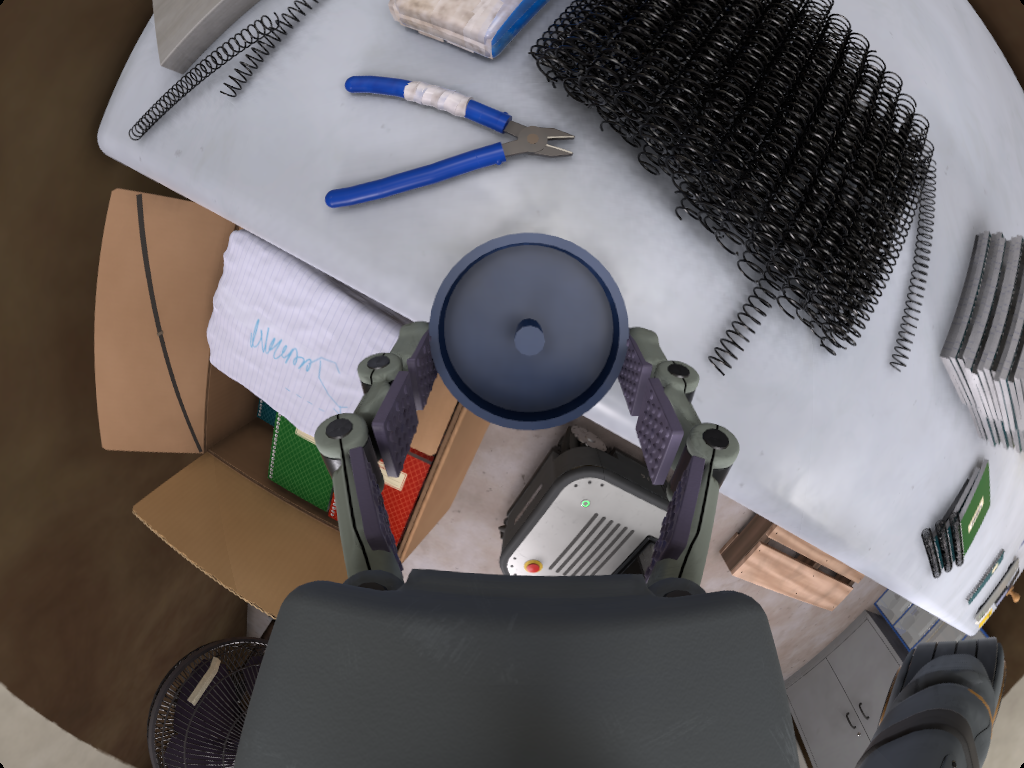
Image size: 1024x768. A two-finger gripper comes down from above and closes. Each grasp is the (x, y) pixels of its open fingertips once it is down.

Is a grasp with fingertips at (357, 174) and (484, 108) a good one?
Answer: No

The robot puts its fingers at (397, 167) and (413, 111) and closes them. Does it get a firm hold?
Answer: No

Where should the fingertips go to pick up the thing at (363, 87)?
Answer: [[429, 204], [465, 85]]

